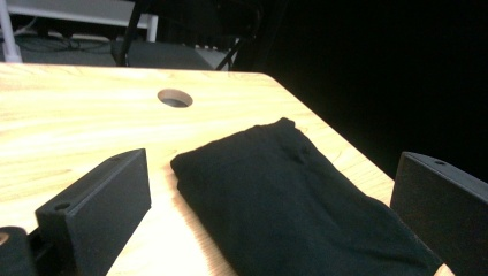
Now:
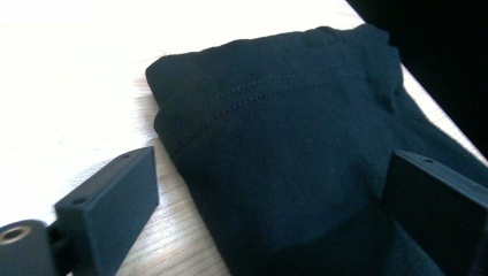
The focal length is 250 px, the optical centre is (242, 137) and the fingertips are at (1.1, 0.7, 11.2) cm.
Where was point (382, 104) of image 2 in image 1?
[295, 159]
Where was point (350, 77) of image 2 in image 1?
[269, 150]
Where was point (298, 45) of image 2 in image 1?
[241, 138]
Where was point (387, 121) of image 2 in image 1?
[296, 168]
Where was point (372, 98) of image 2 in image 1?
[287, 157]
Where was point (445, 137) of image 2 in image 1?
[333, 171]
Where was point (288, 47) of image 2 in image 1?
[236, 140]
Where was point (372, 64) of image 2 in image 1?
[284, 141]
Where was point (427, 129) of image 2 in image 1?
[322, 169]
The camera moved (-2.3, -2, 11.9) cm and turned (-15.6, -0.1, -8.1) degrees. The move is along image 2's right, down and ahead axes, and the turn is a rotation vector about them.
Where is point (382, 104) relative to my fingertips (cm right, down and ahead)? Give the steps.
Same point in image 1: (295, 159)
Lens distortion: small
Without the rotation = (295, 159) rotated by (15.6, 0.1, 8.1) degrees = (297, 98)
Disparity in x = 297 - 382 = -85 px
Pixels from centre = 297 - 242 = 55 px
Depth = (focal length · move right - pixels from centre · move ahead) / disparity = (250 · (-2.3) - 55 · 11.9) / (-85) = (-575 - 654.5) / (-85) = -1229.5 / (-85) = 14.5 cm
Right of the camera = (x - centre x) · depth / focal length = (382 - 242) · 14.5 / 250 = 8.1 cm
Down from the camera = (y - centre y) · depth / focal length = (104 - 137) · 14.5 / 250 = -1.9 cm
Offset = (right, down, depth) - fingertips = (8.1, -1.9, 14.5) - (1.1, 0.7, 11.2) = (7.0, -2.6, 3.3) cm
Between the fingers? no
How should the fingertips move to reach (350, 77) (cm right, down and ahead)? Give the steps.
Same point in image 1: (269, 150)
Lens distortion: small
Without the rotation = (269, 150) rotated by (15.6, 0.1, 8.1) degrees = (273, 85)
Disparity in x = 273 - 350 = -77 px
Pixels from centre = 273 - 242 = 31 px
Depth = (focal length · move right - pixels from centre · move ahead) / disparity = (250 · (-2.3) - 31 · 11.9) / (-77) = (-575 - 368.9) / (-77) = -943.9 / (-77) = 12.3 cm
Right of the camera = (x - centre x) · depth / focal length = (350 - 242) · 12.3 / 250 = 5.3 cm
Down from the camera = (y - centre y) · depth / focal length = (77 - 137) · 12.3 / 250 = -3.0 cm
Offset = (right, down, depth) - fingertips = (5.3, -3.0, 12.3) - (1.1, 0.7, 11.2) = (4.2, -3.7, 1.1) cm
Between the fingers? no
